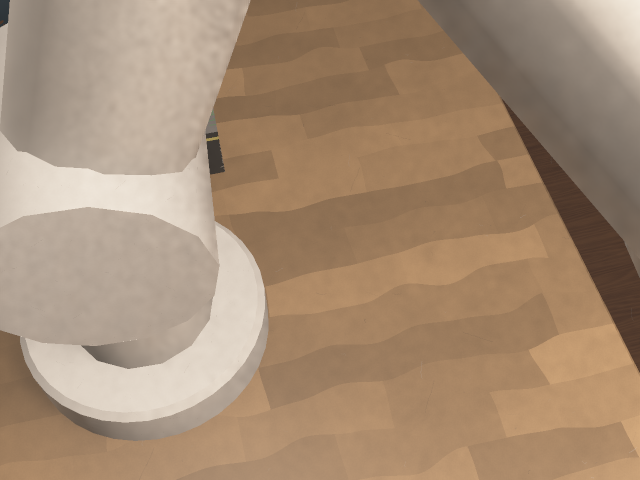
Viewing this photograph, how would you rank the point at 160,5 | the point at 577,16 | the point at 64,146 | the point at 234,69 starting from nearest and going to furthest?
the point at 577,16 < the point at 160,5 < the point at 64,146 < the point at 234,69

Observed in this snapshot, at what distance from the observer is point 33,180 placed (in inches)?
12.72

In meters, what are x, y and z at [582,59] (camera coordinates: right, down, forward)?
(0.053, -0.036, 0.169)

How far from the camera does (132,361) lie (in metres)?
0.46

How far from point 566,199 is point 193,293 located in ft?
4.57

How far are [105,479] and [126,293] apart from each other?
0.490 ft

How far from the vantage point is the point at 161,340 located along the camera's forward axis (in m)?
0.45

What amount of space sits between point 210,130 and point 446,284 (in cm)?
18.1

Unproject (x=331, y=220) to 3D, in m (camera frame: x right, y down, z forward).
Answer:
(0.008, -0.013, 0.559)

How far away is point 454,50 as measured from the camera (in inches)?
25.41

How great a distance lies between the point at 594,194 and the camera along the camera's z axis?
0.19m

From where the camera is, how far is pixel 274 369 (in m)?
0.50

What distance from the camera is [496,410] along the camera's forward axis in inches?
18.96

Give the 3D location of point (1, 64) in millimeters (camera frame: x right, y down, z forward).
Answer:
(-140, -77, 370)

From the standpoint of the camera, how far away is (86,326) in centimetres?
38.5

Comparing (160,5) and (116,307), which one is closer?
(160,5)

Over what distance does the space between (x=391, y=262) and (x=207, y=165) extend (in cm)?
18.5

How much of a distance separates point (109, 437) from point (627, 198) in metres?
0.37

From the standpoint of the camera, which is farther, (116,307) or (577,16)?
(116,307)

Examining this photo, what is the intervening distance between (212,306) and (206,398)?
5.5 centimetres

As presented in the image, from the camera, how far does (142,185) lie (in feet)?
1.09

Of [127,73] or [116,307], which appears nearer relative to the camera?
[127,73]

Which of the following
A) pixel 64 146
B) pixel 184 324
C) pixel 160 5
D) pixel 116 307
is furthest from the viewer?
pixel 184 324
